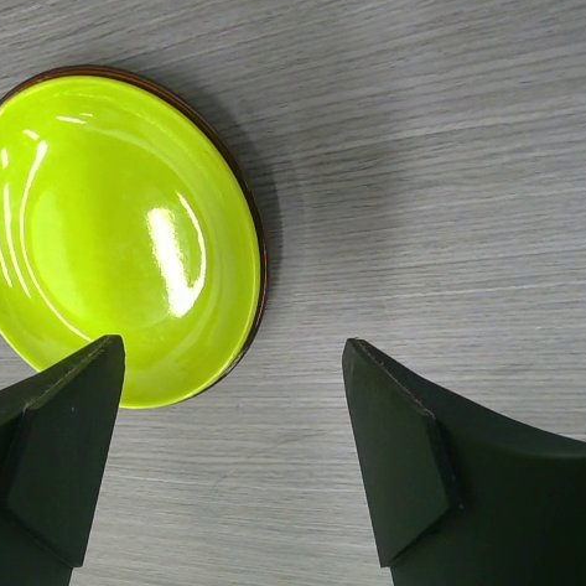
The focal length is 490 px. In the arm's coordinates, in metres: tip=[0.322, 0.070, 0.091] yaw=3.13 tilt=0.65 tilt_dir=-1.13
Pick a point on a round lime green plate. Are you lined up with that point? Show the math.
Round lime green plate: at (109, 221)
Going straight down, the gripper lands at: (287, 280)
Error right in the picture ~ -0.081 m
Error up in the picture ~ 0.024 m
Picture right, in the arm's axes = (cos(yaw), sin(yaw)) = (cos(3.13), sin(3.13)) = (-1.000, 0.012)
Picture up, in the arm's axes = (-sin(yaw), cos(yaw)) = (-0.012, -1.000)
Move = error right * picture right + error up * picture up = -0.081 * (-1.000, 0.012) + 0.024 * (-0.012, -1.000) = (0.081, -0.025) m
Target = tip + move = (0.322, 0.070) + (0.081, -0.025) = (0.403, 0.045) m
Distance to move = sqrt(0.081**2 + (-0.025)**2) = 0.085 m
Lined up (within 0.02 m)? 0.085 >= 0.02, so no
